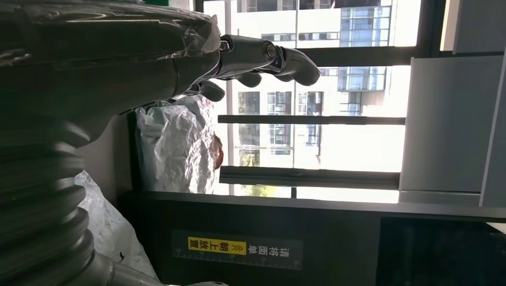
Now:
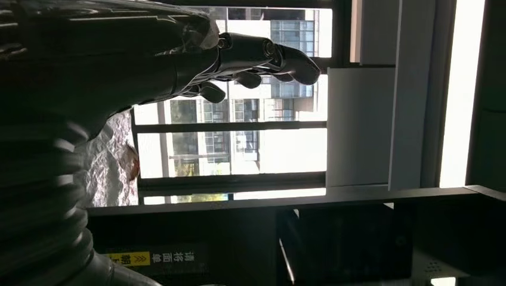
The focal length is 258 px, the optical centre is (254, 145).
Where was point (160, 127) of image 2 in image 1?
[229, 117]
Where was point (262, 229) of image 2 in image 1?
[364, 234]
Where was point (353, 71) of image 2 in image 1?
[444, 61]
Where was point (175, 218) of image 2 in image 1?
[273, 213]
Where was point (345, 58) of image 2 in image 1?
[434, 46]
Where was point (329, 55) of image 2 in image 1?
[412, 44]
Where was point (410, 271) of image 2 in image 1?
out of view
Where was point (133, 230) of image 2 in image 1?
[232, 220]
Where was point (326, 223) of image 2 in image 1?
[440, 237]
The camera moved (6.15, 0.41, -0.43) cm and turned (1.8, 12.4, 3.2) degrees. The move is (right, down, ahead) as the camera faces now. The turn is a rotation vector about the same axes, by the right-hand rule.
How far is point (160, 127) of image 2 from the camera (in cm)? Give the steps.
Same point in image 1: (229, 117)
Lens distortion: small
Corrected for the turn = (229, 117) rotated by (-1.8, -12.4, -3.2) degrees = (169, 127)
Disparity in x = 169 - 160 = 9 px, too small to triangulate
Depth by eye ≈ 166.6 cm
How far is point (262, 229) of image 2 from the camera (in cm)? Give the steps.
Same point in image 1: (364, 234)
Lens distortion: small
Corrected for the turn = (364, 234) rotated by (-1.8, -12.4, -3.2) degrees = (308, 232)
Disparity in x = 308 - 262 = 46 px
Pixels from centre = 308 - 254 = 54 px
Depth = (focal length · move right - pixels from centre · move ahead) / disparity = (258 · 6.15 - 54 · (-0.43)) / 46 = (1586.7 - (-23.22)) / 46 = 1609.92 / 46 = 35.0 cm
